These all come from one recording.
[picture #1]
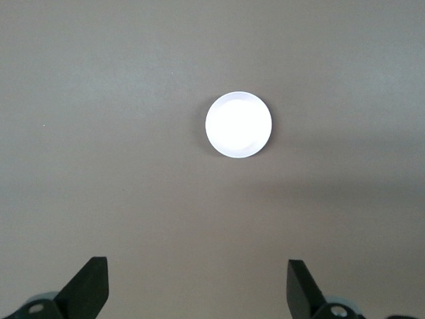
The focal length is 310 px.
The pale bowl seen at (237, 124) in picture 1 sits 58.7 centimetres from the camera.
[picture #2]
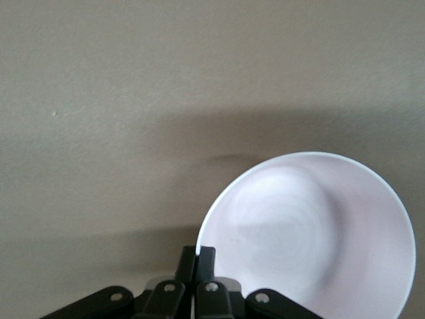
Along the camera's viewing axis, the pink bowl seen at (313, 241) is 19.1 centimetres out.
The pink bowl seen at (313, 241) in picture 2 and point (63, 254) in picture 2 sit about 16.1 centimetres from each other.
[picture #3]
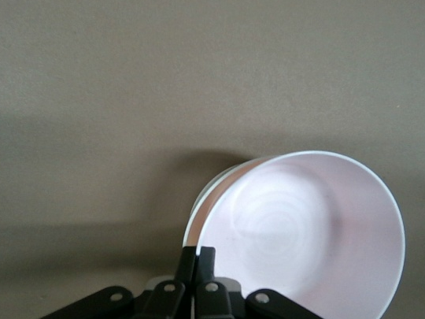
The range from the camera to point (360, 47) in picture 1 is 55.8 centimetres.
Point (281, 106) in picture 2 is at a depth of 19.2 centimetres.
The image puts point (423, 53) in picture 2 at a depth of 19.0 centimetres.
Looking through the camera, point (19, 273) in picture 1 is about 68.0 centimetres away.
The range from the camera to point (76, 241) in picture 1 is 65.8 centimetres.
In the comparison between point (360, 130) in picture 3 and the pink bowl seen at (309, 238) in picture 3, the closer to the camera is the pink bowl seen at (309, 238) in picture 3.
